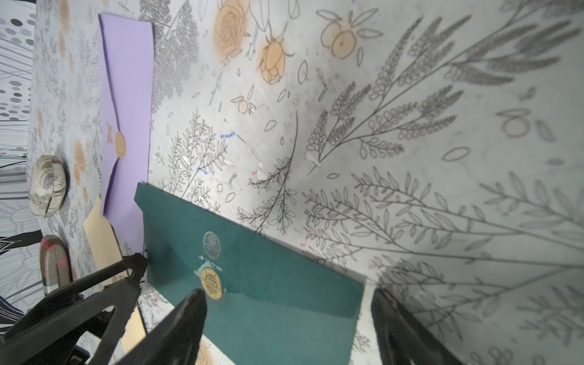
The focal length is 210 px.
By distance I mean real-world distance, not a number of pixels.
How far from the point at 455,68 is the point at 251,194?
0.110 metres

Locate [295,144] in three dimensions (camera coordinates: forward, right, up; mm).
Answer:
(110, 2, 19)

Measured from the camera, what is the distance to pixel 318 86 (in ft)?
0.326

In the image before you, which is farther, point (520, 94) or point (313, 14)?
point (313, 14)

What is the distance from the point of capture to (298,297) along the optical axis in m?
0.120

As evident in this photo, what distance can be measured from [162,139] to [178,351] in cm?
15.4

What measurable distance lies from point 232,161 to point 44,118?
0.500 m

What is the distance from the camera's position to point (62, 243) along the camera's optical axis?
1.350 ft

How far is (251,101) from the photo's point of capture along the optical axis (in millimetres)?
121

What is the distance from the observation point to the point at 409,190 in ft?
0.280

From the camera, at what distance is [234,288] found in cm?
14.9

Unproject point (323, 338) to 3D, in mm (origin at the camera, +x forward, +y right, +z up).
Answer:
(115, 17, -81)

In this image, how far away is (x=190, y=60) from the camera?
0.144 metres

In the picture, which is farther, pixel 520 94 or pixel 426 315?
pixel 426 315

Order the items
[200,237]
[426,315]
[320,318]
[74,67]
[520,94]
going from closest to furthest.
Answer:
1. [520,94]
2. [426,315]
3. [320,318]
4. [200,237]
5. [74,67]

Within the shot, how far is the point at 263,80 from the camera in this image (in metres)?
0.115

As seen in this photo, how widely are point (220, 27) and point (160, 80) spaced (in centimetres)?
7.7

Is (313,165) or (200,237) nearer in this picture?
(313,165)

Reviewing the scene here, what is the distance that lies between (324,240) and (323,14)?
100 millimetres

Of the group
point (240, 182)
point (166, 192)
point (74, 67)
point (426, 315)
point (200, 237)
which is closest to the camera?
point (426, 315)

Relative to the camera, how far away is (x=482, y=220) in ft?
0.245

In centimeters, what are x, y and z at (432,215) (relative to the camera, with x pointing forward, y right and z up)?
(8.2, 5.5, -1.2)

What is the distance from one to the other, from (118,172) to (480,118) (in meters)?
0.307
